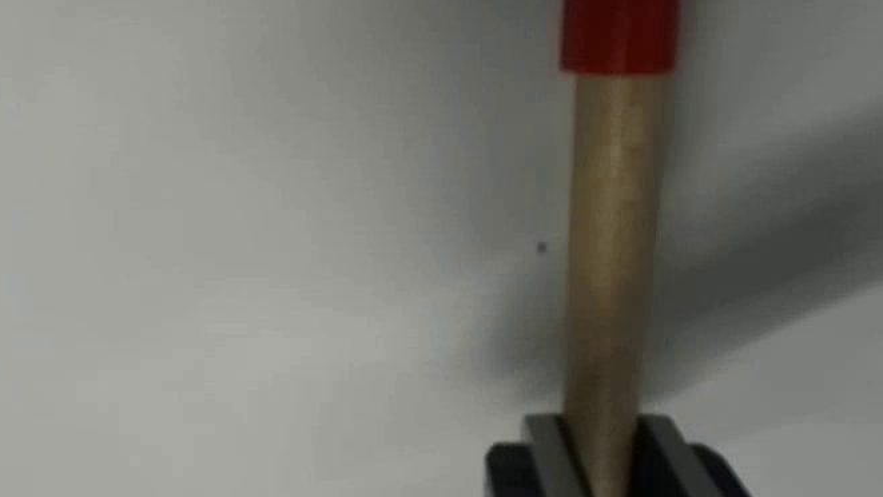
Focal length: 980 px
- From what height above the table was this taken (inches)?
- Approximately 6.3in.
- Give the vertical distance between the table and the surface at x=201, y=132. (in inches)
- Approximately 0.0in.
